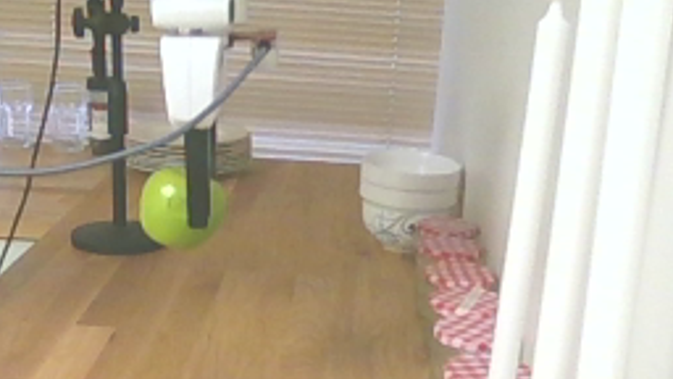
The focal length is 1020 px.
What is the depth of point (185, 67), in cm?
82.9
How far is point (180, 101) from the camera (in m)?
0.835
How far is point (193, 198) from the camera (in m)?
0.920
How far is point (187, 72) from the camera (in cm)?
83.0
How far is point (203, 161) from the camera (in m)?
0.903
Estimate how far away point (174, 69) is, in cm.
83.0
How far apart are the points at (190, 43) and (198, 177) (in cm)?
12.9
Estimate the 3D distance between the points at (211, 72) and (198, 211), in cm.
14.5
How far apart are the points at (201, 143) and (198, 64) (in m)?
0.086
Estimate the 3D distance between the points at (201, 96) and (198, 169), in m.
0.090
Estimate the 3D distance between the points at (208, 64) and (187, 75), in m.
0.019
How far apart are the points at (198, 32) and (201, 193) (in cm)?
14.8
